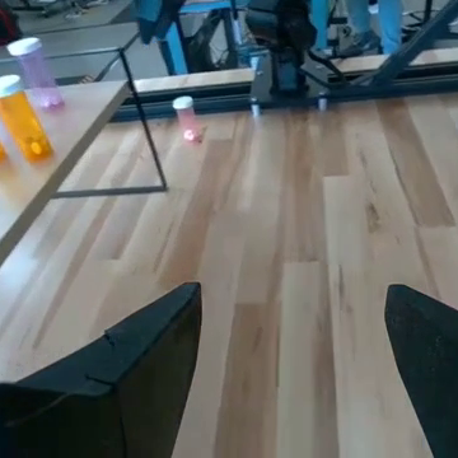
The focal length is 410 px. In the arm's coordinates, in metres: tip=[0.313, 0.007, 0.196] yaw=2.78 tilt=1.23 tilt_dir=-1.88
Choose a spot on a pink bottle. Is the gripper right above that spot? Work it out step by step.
Pink bottle: at (26, 48)
Where the gripper would land: below the picture
Gap right in the picture ≈ -0.233 m
Gap up in the picture ≈ 0.323 m
Picture right, in the arm's axes = (cos(yaw), sin(yaw)) = (cos(2.78), sin(2.78)) = (-0.935, 0.354)
Picture up, in the arm's axes = (-sin(yaw), cos(yaw)) = (-0.354, -0.935)
Move = gap right * picture right + gap up * picture up = -0.233 * (-0.935, 0.354) + 0.323 * (-0.354, -0.935) = (0.104, -0.384) m
Target = tip + move = (0.313, 0.007) + (0.104, -0.384) = (0.417, -0.377) m
Length of the move = sqrt(0.104^2 + (-0.384)^2) = 0.398 m
Lined up (within 0.02 m)? 0.398 >= 0.02, so no
